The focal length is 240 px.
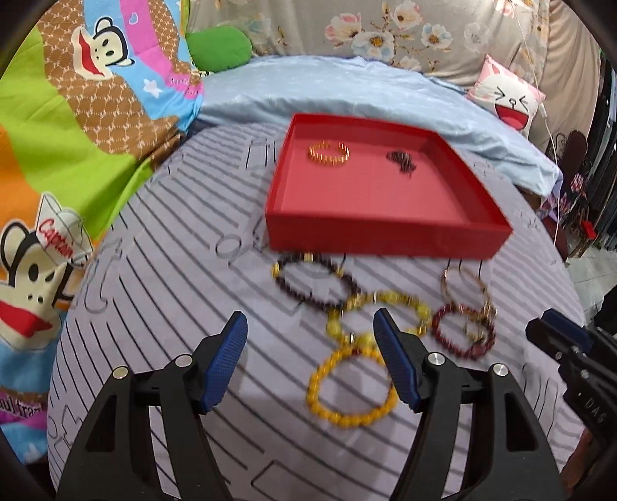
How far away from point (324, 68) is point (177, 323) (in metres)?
1.03

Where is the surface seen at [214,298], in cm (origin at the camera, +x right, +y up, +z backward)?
(-7.9, -4.0, -18.4)

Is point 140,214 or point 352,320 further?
point 140,214

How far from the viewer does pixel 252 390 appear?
141mm

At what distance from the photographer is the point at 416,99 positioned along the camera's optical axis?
0.54 metres

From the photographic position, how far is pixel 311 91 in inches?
18.41

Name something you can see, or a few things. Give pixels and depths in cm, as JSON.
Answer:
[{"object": "red tray", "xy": [385, 231], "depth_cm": 18.4}]

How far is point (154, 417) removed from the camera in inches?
4.52

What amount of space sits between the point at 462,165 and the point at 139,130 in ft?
1.82

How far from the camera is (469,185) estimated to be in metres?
0.25

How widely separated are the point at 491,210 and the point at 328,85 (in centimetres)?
53.7

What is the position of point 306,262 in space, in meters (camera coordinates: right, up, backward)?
(-0.002, -0.010, -0.209)

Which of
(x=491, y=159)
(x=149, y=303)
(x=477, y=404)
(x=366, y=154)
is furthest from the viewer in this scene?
(x=491, y=159)

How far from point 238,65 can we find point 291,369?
1174mm

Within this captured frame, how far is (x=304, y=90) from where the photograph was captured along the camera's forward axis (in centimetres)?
47.4

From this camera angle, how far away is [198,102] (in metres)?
0.43

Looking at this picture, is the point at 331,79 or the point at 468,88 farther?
the point at 468,88

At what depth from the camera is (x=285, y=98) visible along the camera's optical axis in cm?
43.5
